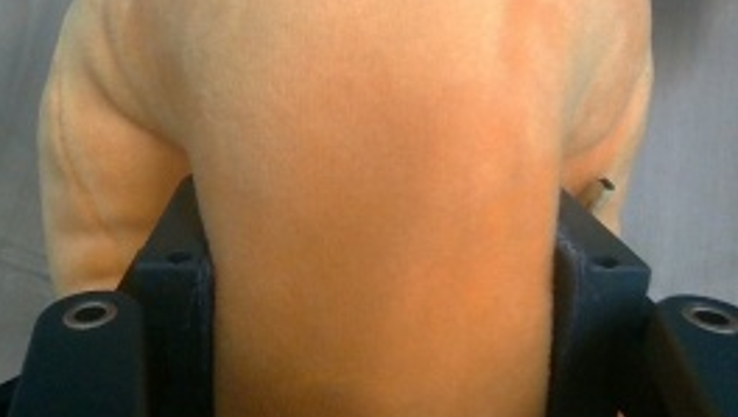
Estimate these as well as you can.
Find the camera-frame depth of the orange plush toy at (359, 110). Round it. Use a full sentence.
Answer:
The camera is separated from the orange plush toy at (359, 110) by 3 inches.
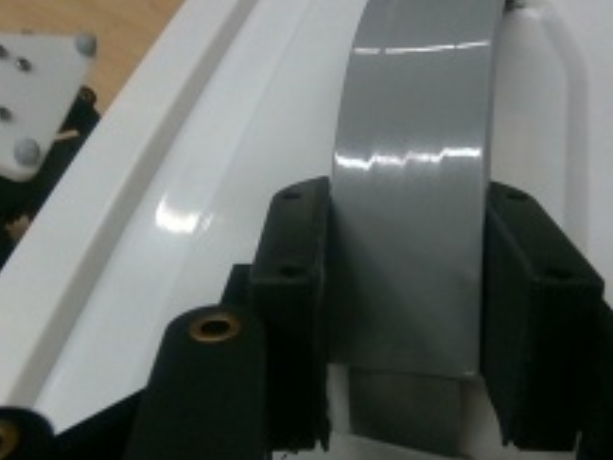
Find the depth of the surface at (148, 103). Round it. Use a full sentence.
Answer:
The camera is separated from the surface at (148, 103) by 7 inches.
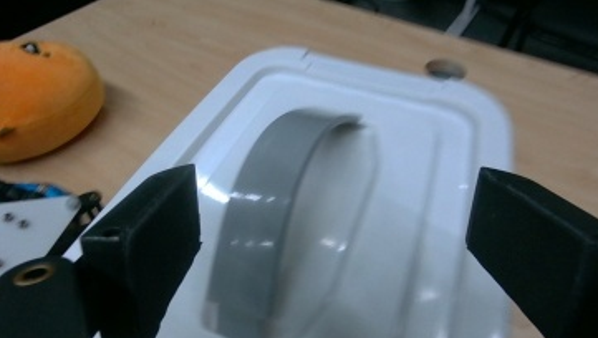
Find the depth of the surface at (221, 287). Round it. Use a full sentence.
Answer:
The camera is separated from the surface at (221, 287) by 5 inches.
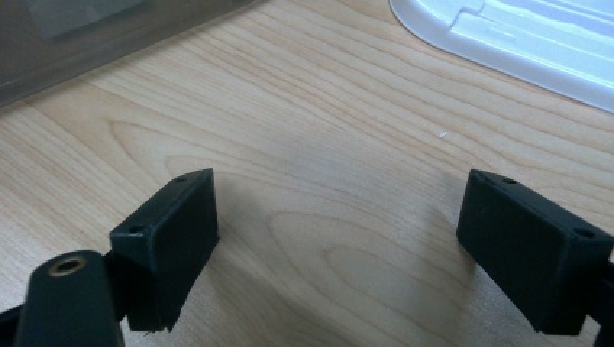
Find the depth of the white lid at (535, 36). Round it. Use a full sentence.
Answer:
The camera is separated from the white lid at (535, 36) by 5 inches.
